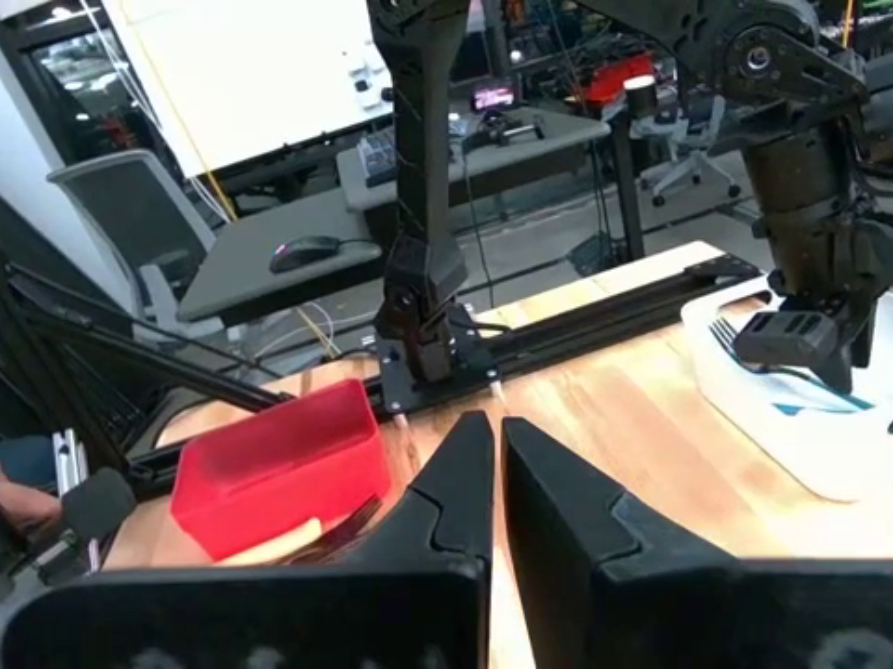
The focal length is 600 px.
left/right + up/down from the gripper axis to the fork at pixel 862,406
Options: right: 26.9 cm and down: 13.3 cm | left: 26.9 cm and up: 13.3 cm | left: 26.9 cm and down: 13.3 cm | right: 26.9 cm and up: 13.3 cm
right: 26.9 cm and down: 13.3 cm

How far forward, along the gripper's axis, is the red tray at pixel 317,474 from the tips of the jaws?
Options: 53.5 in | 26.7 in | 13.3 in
13.3 in

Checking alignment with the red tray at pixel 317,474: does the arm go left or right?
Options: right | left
left

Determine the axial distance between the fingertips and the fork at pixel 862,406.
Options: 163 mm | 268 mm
268 mm

